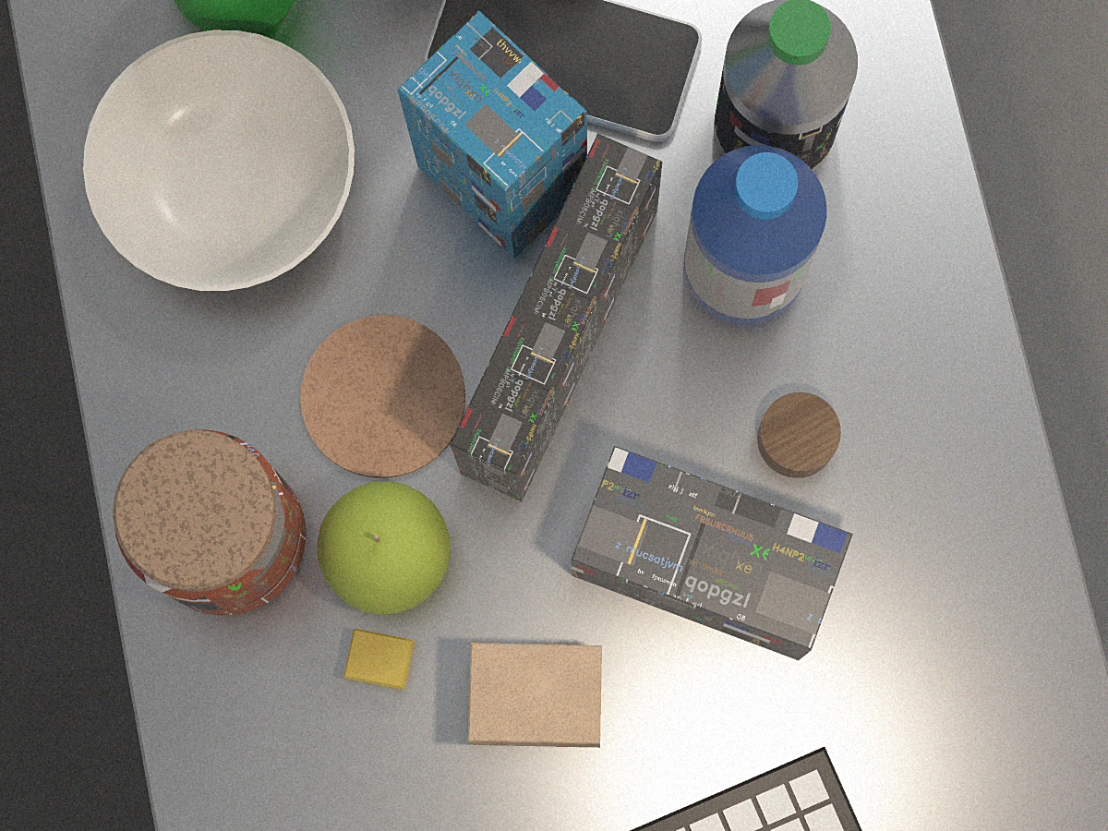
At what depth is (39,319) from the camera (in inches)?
81.01

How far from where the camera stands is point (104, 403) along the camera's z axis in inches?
47.71

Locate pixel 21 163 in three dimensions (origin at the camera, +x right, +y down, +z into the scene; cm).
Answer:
(-50.6, -23.9, 208.6)

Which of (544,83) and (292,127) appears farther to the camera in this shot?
(292,127)

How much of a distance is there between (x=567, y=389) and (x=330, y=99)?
20.9 centimetres

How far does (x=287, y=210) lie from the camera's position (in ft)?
4.022

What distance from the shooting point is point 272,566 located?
1.119m

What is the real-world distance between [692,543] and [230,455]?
0.238 metres

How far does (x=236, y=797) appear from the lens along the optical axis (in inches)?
46.10

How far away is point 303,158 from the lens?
1229 mm

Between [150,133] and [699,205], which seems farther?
[150,133]

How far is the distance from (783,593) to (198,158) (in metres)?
0.412

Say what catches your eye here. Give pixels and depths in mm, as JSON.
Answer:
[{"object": "block", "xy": [379, 659], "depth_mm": 1168}]

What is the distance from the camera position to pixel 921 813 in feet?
3.816

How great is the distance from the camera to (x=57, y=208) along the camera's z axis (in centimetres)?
123.3

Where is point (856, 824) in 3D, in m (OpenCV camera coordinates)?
(0.158, 0.214, 1.149)

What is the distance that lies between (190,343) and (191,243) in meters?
0.056
